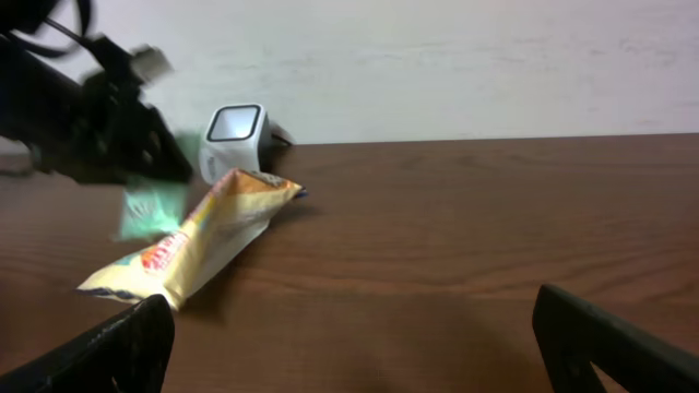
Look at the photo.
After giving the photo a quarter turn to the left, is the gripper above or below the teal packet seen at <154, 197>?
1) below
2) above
2) above
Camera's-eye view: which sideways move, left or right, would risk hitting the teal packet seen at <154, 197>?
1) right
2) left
2) left
